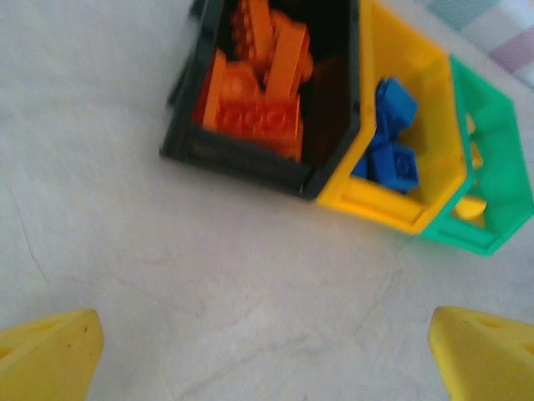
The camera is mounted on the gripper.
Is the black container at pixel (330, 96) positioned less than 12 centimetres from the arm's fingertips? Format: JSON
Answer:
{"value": false}
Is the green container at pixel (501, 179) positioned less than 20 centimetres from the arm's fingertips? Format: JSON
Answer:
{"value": false}
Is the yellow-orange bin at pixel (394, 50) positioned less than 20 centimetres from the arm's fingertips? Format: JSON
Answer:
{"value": false}
